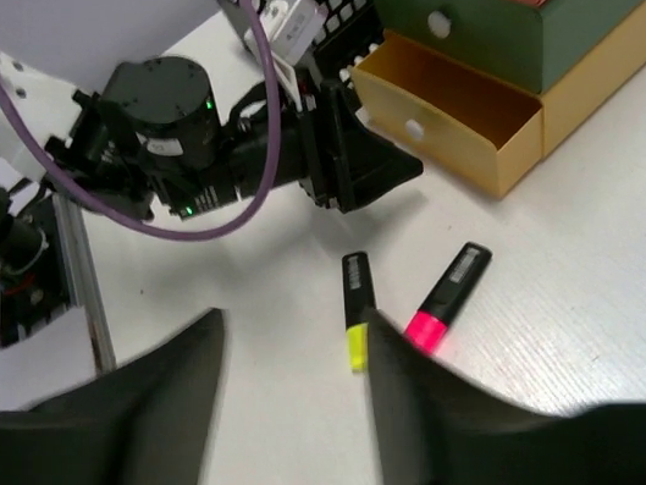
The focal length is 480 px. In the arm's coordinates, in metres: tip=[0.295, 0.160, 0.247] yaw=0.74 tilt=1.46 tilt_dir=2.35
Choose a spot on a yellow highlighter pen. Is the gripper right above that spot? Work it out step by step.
Yellow highlighter pen: at (357, 277)
Spot straight below the gripper: (426, 458)
Error right in the image ~ -0.038 m
Error up in the image ~ 0.146 m
Image right, in the arm's axes = (cos(yaw), sin(yaw)) = (cos(0.74), sin(0.74)) = (0.738, 0.674)
Image up, in the arm's axes = (-sin(yaw), cos(yaw)) = (-0.674, 0.738)
Move = error right * image right + error up * image up = -0.038 * (0.738, 0.674) + 0.146 * (-0.674, 0.738) = (-0.126, 0.082) m
Goal = tip + move = (0.295, 0.160) + (-0.126, 0.082) = (0.169, 0.242) m
Distance to move = sqrt((-0.126)**2 + 0.082**2) = 0.150 m
Lined up (within 0.02 m)? 0.150 >= 0.02, so no
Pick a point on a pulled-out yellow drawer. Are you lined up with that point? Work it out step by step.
Pulled-out yellow drawer: at (492, 119)
Spot straight below the gripper: (426, 458)
Error right in the image ~ 0.101 m
Error up in the image ~ 0.294 m
Image right, in the arm's axes = (cos(yaw), sin(yaw)) = (cos(0.74), sin(0.74)) = (0.738, 0.674)
Image up, in the arm's axes = (-sin(yaw), cos(yaw)) = (-0.674, 0.738)
Move = error right * image right + error up * image up = 0.101 * (0.738, 0.674) + 0.294 * (-0.674, 0.738) = (-0.124, 0.285) m
Goal = tip + move = (0.295, 0.160) + (-0.124, 0.285) = (0.171, 0.445) m
Distance to move = sqrt((-0.124)**2 + 0.285**2) = 0.311 m
Lined up (within 0.02 m)? 0.311 >= 0.02, so no
